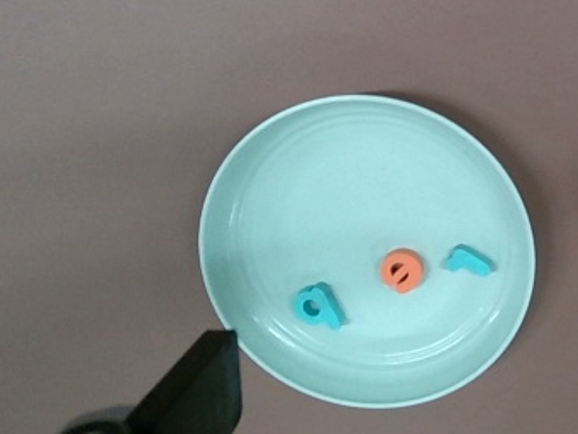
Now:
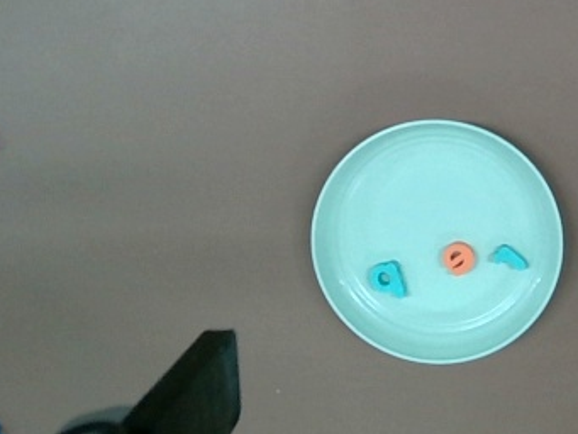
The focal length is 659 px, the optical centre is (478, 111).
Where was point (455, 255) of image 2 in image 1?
[397, 266]
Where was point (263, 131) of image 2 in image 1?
[122, 139]
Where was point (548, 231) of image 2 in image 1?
[513, 223]
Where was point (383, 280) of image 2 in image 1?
[311, 309]
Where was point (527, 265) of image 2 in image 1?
[494, 267]
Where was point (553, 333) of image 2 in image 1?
[542, 346]
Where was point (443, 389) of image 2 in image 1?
[413, 428]
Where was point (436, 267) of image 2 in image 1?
[377, 283]
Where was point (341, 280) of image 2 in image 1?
[254, 316]
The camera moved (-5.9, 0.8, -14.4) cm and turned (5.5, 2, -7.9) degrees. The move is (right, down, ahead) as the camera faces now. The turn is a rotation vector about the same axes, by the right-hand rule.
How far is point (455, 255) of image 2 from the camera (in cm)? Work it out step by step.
In image 1: (397, 266)
Lens distortion: small
Without the rotation = (397, 266) rotated by (-5.5, -2, 7.9) degrees = (345, 321)
Disparity in x = 345 - 455 = -110 px
Pixels from centre = 345 - 478 = -133 px
Depth = (focal length * move right - pixels from centre * move ahead) / disparity = (659 * (-5.9) - (-133) * (-14.4)) / (-110) = (-3888.1 - 1915.2) / (-110) = -5803.3 / (-110) = 52.8 cm
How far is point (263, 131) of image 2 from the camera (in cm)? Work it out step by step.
In image 1: (122, 139)
Lens distortion: small
Without the rotation = (122, 139) rotated by (-5.5, -2, 7.9) degrees = (85, 152)
Disparity in x = 85 - 263 = -178 px
Pixels from centre = 85 - 478 = -393 px
Depth = (focal length * move right - pixels from centre * move ahead) / disparity = (659 * (-5.9) - (-393) * (-14.4)) / (-178) = (-3888.1 - 5659.2) / (-178) = -9547.3 / (-178) = 53.6 cm
